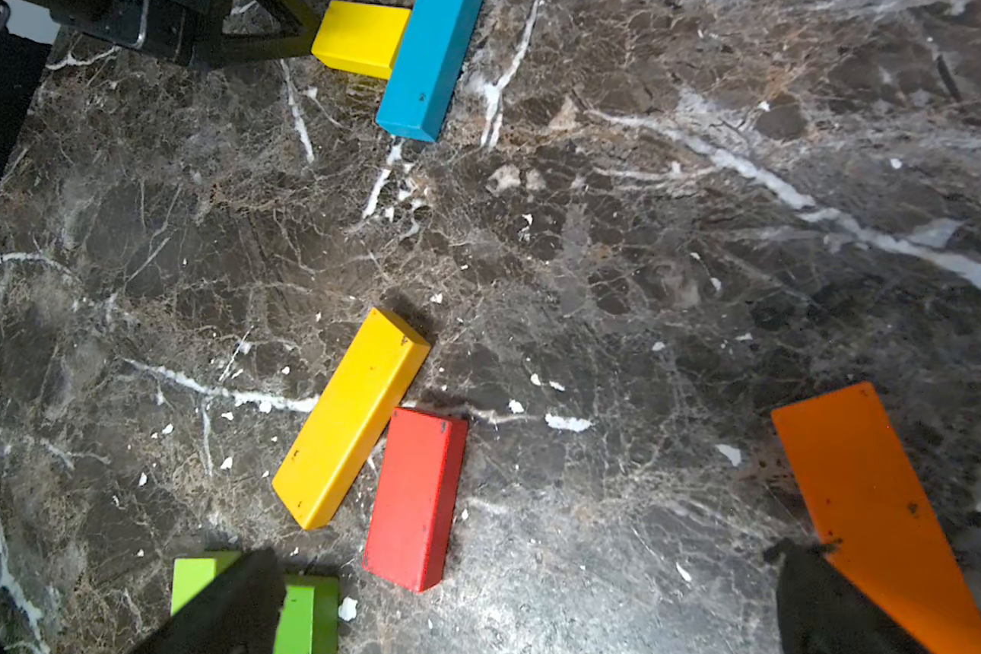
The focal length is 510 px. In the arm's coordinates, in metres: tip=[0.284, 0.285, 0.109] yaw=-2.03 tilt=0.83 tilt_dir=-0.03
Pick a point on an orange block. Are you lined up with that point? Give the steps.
Orange block: pixel (858, 480)
Spot straight below the gripper: (637, 511)
Offset right in the image ≈ 0.066 m
Offset up in the image ≈ 0.013 m
Image right, in the arm's axes = (cos(yaw), sin(yaw)) = (cos(-2.03), sin(-2.03)) = (-0.443, -0.896)
Image up, in the arm's axes = (-sin(yaw), cos(yaw)) = (0.896, -0.443)
Move = offset right × image right + offset up × image up = 0.066 × (-0.443, -0.896) + 0.013 × (0.896, -0.443) = (-0.018, -0.065) m
Goal = tip + move = (0.284, 0.285) + (-0.018, -0.065) = (0.266, 0.220) m
Length of the move = √((-0.018)² + (-0.065)²) = 0.067 m
Lined up (within 0.02 m)? 0.067 ≥ 0.02, so no
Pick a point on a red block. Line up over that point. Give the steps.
Red block: pixel (412, 519)
Spot straight below the gripper: (637, 511)
Offset right in the image ≈ -0.085 m
Offset up in the image ≈ -0.006 m
Image right, in the arm's axes = (cos(yaw), sin(yaw)) = (cos(-2.03), sin(-2.03)) = (-0.443, -0.896)
Image up, in the arm's axes = (-sin(yaw), cos(yaw)) = (0.896, -0.443)
Move = offset right × image right + offset up × image up = -0.085 × (-0.443, -0.896) + (-0.006) × (0.896, -0.443) = (0.032, 0.079) m
Goal = tip + move = (0.284, 0.285) + (0.032, 0.079) = (0.316, 0.364) m
Length of the move = √(0.032² + 0.079²) = 0.085 m
Lined up to begin with (within 0.02 m)? 0.085 ≥ 0.02, so no
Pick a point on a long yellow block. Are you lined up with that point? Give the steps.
Long yellow block: pixel (386, 353)
Spot straight below the gripper: (637, 511)
Offset right in the image ≈ -0.101 m
Offset up in the image ≈ 0.055 m
Image right, in the arm's axes = (cos(yaw), sin(yaw)) = (cos(-2.03), sin(-2.03)) = (-0.443, -0.896)
Image up, in the arm's axes = (-sin(yaw), cos(yaw)) = (0.896, -0.443)
Move = offset right × image right + offset up × image up = -0.101 × (-0.443, -0.896) + 0.055 × (0.896, -0.443) = (0.094, 0.066) m
Goal = tip + move = (0.284, 0.285) + (0.094, 0.066) = (0.378, 0.351) m
Length of the move = √(0.094² + 0.066²) = 0.115 m
Lined up (within 0.02 m)? 0.115 ≥ 0.02, so no
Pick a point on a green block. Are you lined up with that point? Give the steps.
Green block: pixel (306, 642)
Spot straight below the gripper: (637, 511)
Offset right in the image ≈ -0.135 m
Offset up in the image ≈ -0.054 m
Image right, in the arm's axes = (cos(yaw), sin(yaw)) = (cos(-2.03), sin(-2.03)) = (-0.443, -0.896)
Image up, in the arm's axes = (-sin(yaw), cos(yaw)) = (0.896, -0.443)
Move = offset right × image right + offset up × image up = -0.135 × (-0.443, -0.896) + (-0.054) × (0.896, -0.443) = (0.011, 0.145) m
Goal = tip + move = (0.284, 0.285) + (0.011, 0.145) = (0.295, 0.430) m
Length of the move = √(0.011² + 0.145²) = 0.145 m
Lined up (within 0.02 m)? 0.145 ≥ 0.02, so no
